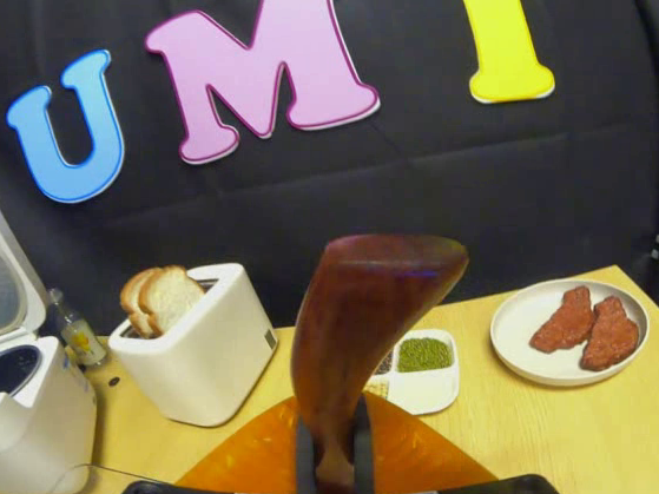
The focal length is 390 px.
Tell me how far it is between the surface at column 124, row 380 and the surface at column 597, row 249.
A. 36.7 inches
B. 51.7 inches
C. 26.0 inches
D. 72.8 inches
A. 36.7 inches
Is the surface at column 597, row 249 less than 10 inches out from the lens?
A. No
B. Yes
A. No
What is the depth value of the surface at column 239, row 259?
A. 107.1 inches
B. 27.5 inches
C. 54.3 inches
B. 27.5 inches
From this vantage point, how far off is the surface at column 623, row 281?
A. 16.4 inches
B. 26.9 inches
A. 16.4 inches
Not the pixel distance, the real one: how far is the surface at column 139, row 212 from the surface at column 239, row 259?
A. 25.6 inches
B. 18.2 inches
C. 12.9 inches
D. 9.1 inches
D. 9.1 inches
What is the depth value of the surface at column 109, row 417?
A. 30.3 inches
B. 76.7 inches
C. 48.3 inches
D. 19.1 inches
D. 19.1 inches
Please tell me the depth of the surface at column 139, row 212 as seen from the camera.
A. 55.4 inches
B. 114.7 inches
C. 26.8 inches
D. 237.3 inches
C. 26.8 inches
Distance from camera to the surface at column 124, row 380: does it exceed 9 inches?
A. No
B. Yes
B. Yes
